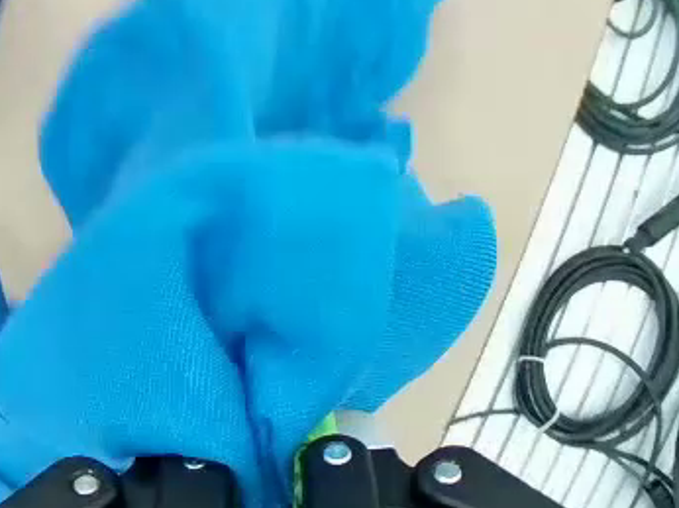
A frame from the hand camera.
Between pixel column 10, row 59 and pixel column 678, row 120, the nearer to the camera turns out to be pixel column 10, row 59.
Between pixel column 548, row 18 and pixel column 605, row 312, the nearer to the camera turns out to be pixel column 548, row 18.
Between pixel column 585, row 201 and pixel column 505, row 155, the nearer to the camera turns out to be pixel column 505, row 155.
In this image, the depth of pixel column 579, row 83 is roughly 0.426 metres.
